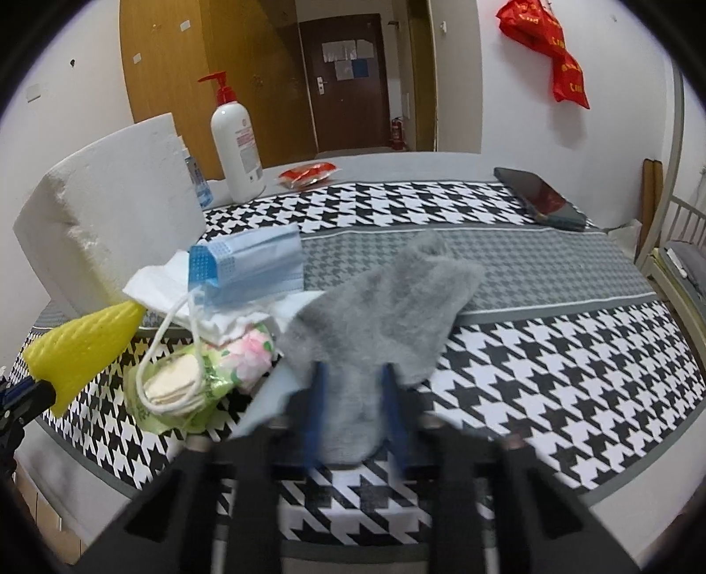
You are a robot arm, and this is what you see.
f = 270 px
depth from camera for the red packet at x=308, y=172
~330 millimeters
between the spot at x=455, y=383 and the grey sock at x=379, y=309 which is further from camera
the grey sock at x=379, y=309
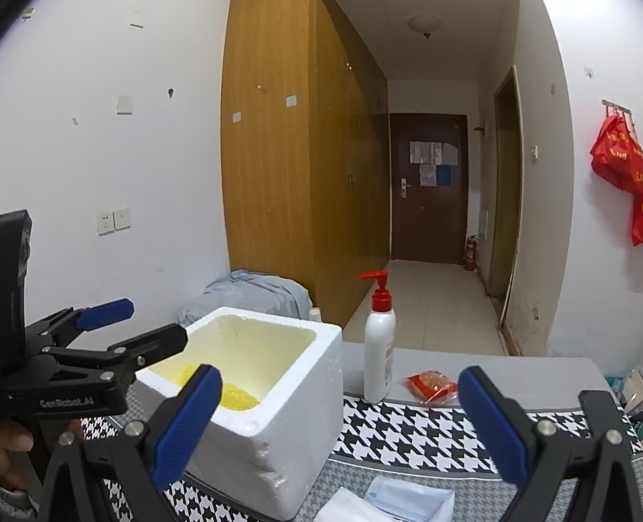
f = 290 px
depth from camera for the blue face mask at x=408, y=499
~198 millimeters
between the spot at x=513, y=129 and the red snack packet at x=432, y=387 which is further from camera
the spot at x=513, y=129
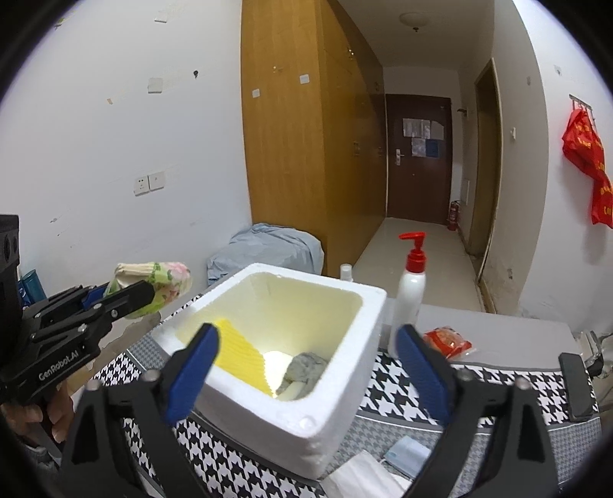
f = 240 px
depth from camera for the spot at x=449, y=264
~2140 millimeters
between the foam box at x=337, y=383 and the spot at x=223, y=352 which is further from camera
the spot at x=223, y=352
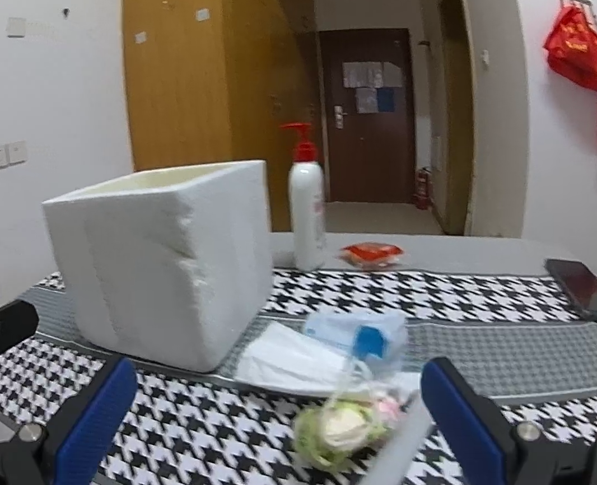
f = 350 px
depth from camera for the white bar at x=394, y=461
~174 millimeters
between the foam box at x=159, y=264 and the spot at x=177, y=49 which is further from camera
the spot at x=177, y=49
